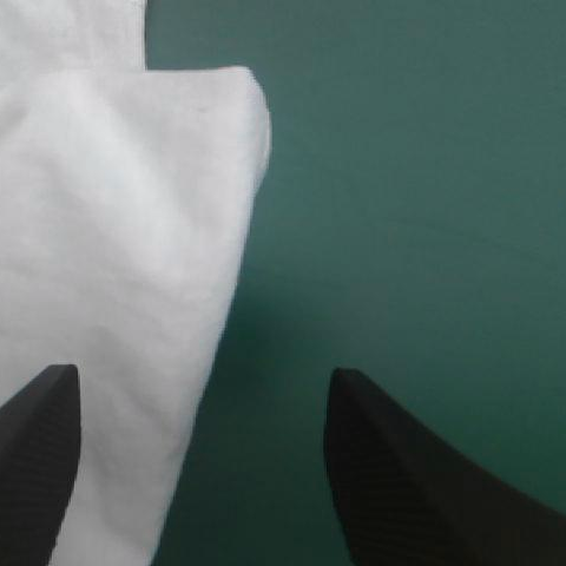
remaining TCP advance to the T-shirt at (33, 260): 40 millimetres.
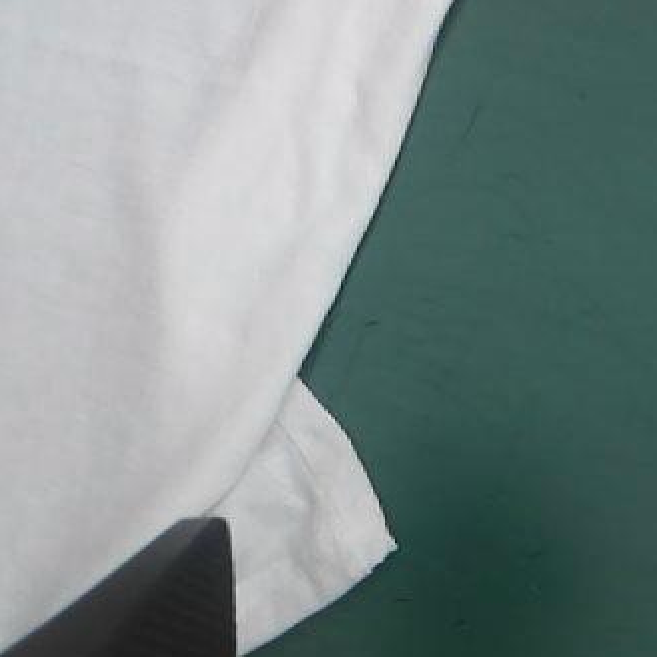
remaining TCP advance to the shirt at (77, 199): 216 millimetres.
